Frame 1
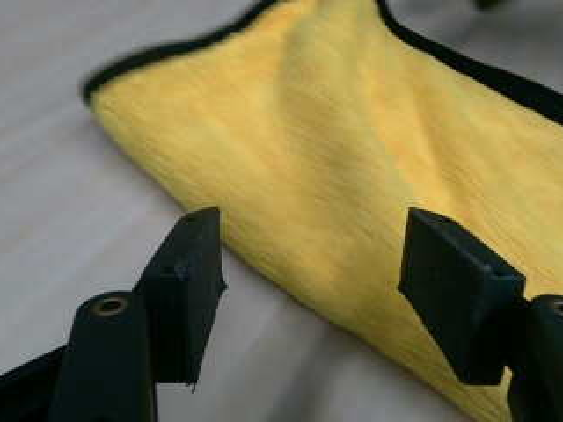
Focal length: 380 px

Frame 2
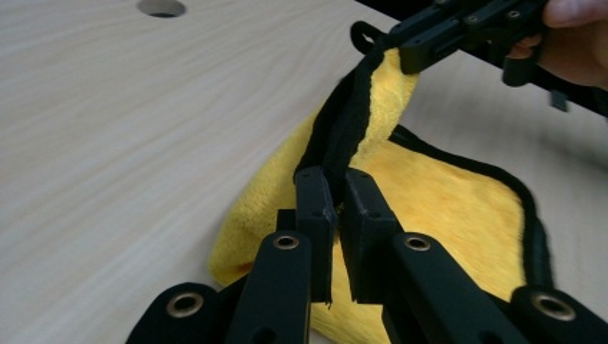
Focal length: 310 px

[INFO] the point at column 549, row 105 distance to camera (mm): 379
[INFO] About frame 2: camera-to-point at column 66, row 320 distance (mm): 142
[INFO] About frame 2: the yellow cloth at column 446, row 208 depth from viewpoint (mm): 229
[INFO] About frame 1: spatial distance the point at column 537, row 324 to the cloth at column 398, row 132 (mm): 136
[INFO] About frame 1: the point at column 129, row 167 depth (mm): 168
